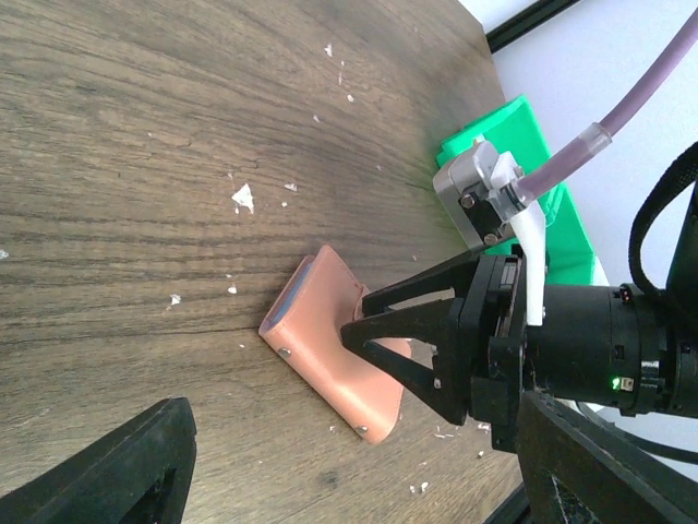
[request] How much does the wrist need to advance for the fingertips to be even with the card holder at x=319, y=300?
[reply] 147 mm
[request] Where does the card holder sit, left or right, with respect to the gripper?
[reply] Left
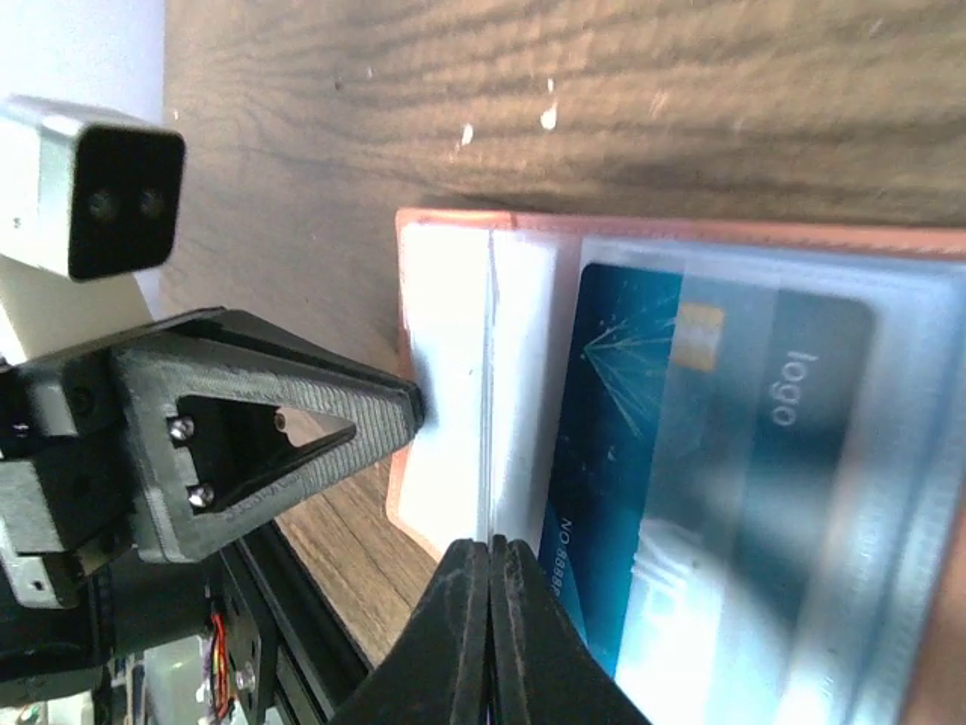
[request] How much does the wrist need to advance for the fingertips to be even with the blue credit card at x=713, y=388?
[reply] 14 mm
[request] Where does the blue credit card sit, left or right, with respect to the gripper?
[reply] Right
